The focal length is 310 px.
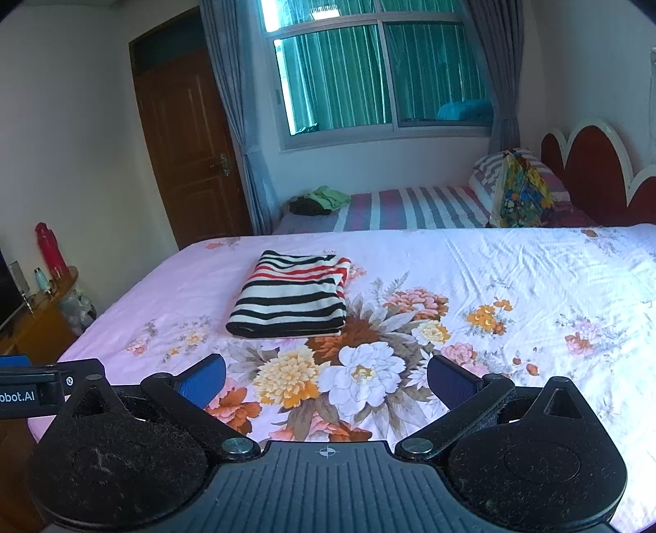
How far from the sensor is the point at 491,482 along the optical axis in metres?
0.04

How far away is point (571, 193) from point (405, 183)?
1181mm

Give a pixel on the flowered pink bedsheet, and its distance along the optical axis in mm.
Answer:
(533, 287), 512 mm

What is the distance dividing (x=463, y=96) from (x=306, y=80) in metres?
1.15

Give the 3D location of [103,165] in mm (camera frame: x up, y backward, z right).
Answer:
(943, -1812, -1797)

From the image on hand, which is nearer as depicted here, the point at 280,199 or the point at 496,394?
the point at 496,394

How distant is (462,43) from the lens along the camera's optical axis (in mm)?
1561

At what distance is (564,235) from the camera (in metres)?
0.68

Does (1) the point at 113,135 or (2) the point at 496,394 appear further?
(1) the point at 113,135

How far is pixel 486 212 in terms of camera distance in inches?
61.24

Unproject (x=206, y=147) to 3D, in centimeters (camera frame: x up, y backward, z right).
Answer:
(103.5, -204.3, -93.9)

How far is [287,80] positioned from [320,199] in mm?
1006

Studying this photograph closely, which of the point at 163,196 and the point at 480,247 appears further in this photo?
the point at 163,196

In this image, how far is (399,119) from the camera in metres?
1.94

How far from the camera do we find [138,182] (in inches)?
85.55

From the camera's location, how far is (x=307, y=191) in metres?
2.16

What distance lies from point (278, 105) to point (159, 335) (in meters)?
1.96

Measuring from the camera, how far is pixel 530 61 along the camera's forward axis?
4.660ft
